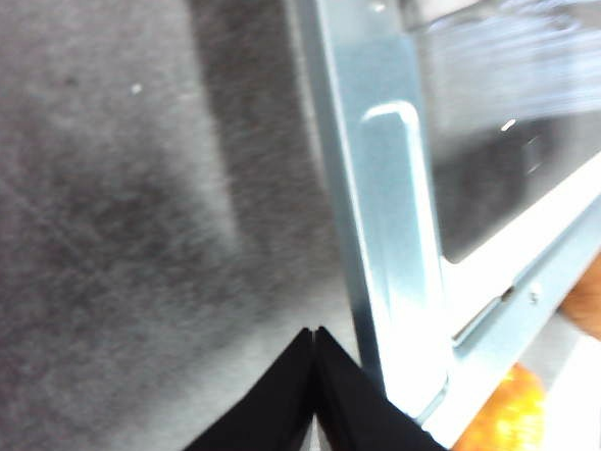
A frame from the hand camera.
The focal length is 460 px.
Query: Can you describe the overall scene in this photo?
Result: A close, slightly blurry view shows a mottled dark grey surface with a pale, shiny metal or plastic frame running along its right side. Something clear or glossy sits inside the frame, and bright orange shapes show at the lower right. A dark, pointed shape, probably part of the gripper, juts in from the bottom edge.
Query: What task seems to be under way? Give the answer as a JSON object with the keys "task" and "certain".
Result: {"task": "possibly moving the gripper near or against a pale framed object", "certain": false}
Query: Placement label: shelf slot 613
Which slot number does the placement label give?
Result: Slot 613
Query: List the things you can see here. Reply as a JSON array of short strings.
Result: ["mottled dark grey surface", "pale shiny frame", "clear or glossy panel area", "orange objects", "black pointed shape at the bottom edge"]
Query: Need the farther of the point at (487,179) and the point at (172,139) from the camera.
Result: The point at (487,179).
Query: Roughly how much farther back than the point at (389,238) is the point at (236,366)?
Result: About 0.9 inches.
